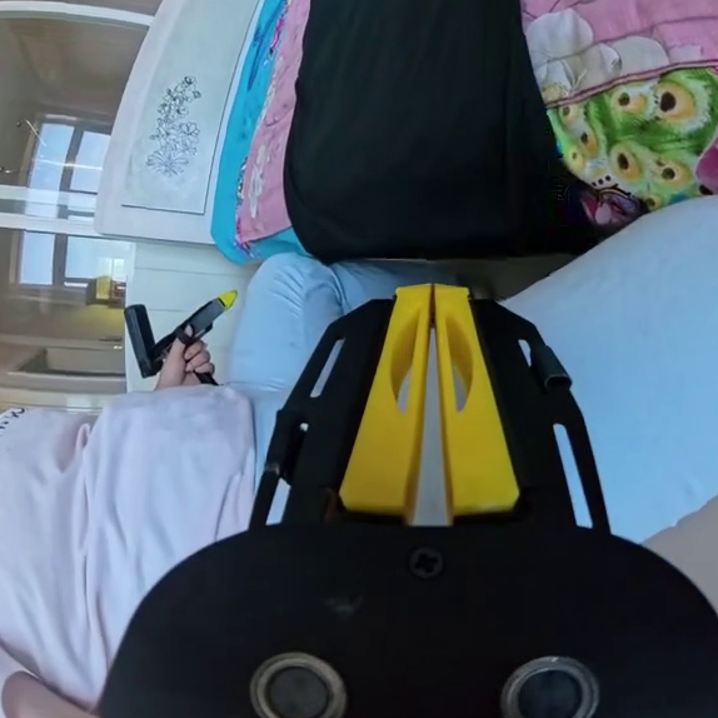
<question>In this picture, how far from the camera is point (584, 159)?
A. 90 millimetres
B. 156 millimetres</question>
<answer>B</answer>
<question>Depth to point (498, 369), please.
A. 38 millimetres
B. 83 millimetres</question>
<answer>B</answer>
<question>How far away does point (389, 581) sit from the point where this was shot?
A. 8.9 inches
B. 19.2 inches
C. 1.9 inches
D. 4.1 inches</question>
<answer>C</answer>
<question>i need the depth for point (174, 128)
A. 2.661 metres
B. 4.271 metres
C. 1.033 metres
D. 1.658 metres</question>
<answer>C</answer>
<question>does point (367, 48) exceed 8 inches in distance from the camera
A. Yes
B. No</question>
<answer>A</answer>
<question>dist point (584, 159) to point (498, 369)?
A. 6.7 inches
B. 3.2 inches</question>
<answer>A</answer>
